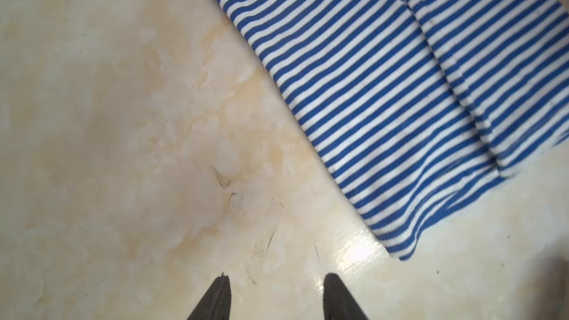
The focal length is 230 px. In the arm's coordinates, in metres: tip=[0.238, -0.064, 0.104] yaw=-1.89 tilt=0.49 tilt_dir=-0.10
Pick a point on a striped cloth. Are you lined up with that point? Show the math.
Striped cloth: at (431, 71)
Where the gripper would land: (285, 228)
Error right in the picture ≈ 0.111 m
Error up in the picture ≈ 0.116 m
Picture right, in the arm's axes = (cos(yaw), sin(yaw)) = (cos(-1.89), sin(-1.89)) = (-0.314, -0.949)
Picture up, in the arm's axes = (-sin(yaw), cos(yaw)) = (0.949, -0.314)
Move = error right × picture right + error up × picture up = 0.111 × (-0.314, -0.949) + 0.116 × (0.949, -0.314) = (0.075, -0.142) m
Goal = tip + move = (0.238, -0.064) + (0.075, -0.142) = (0.313, -0.206) m
Distance to move = √(0.075² + (-0.142)²) = 0.161 m
Lined up (within 0.02 m)? 0.161 ≥ 0.02, so no
